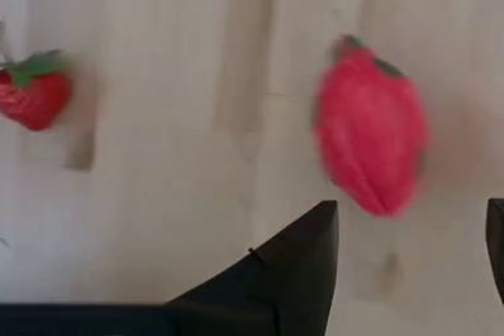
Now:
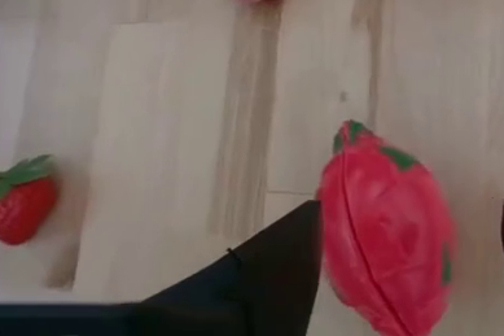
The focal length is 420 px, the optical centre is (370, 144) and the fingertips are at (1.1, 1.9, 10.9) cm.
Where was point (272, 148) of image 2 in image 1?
[273, 56]
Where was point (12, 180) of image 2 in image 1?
[30, 71]
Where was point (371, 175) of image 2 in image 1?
[364, 85]
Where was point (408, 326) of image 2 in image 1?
[386, 203]
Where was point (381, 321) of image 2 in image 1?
[364, 197]
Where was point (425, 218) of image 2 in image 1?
[406, 122]
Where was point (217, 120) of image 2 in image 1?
[220, 26]
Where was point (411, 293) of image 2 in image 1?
[390, 179]
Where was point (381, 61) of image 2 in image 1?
out of view
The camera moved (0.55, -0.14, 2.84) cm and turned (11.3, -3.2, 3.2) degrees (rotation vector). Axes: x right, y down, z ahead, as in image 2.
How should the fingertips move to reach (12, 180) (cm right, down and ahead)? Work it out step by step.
Match in image 1: (30, 71)
Lens distortion: small
With the camera's turn undone = (30, 71) rotated by (-11.3, 3.2, -3.2) degrees = (69, 173)
Shift in x = 69 - 12 = 57 px
Pixels from centre = 69 - 370 = -301 px
Depth = (focal length · move right - pixels from centre · move ahead) / shift = (420 · 0.55 - (-301) · 2.84) / 57 = (231 - (-854.84)) / 57 = 1085.84 / 57 = 19.0 cm
Right of the camera ≈ -16.4 cm
Down from the camera ≈ 1.7 cm
Offset = (right, down, depth) - fingertips = (-16.4, 1.7, 19.0) - (1.1, 1.9, 10.9) = (-17.5, -0.2, 8.1) cm
Between the fingers? no
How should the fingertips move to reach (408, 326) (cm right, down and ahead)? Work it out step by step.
Match in image 1: (386, 203)
Lens distortion: small
With the camera's turn undone = (386, 203) rotated by (-11.3, 3.2, -3.2) degrees = (417, 290)
Shift in y = 290 - 326 = -36 px
Pixels from centre = 290 - 144 = 146 px
Depth = (focal length · move down - pixels from centre · move ahead) / shift = (420 · (-0.14) - 146 · 2.84) / (-36) = (-58.8 - 414.64) / (-36) = -473.44 / (-36) = 13.2 cm
Right of the camera = (x - centre x) · depth / focal length = (408 - 370) · 13.2 / 420 = 1.2 cm
Down from the camera = (y - centre y) · depth / focal length = (326 - 144) · 13.2 / 420 = 5.7 cm
Offset = (right, down, depth) - fingertips = (1.2, 5.7, 13.2) - (1.1, 1.9, 10.9) = (0.1, 3.8, 2.3) cm
Between the fingers? no
